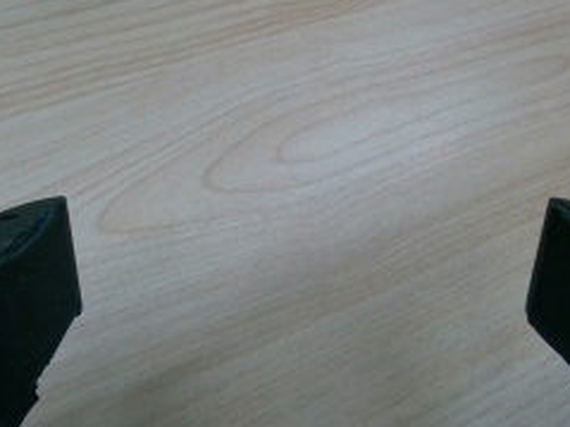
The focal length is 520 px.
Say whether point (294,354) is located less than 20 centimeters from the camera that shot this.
yep
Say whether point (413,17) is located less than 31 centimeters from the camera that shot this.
yep
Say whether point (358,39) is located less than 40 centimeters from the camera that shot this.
yep
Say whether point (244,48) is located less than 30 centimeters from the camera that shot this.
yep
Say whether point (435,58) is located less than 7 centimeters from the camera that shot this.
nope
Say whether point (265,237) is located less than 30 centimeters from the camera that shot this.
yep
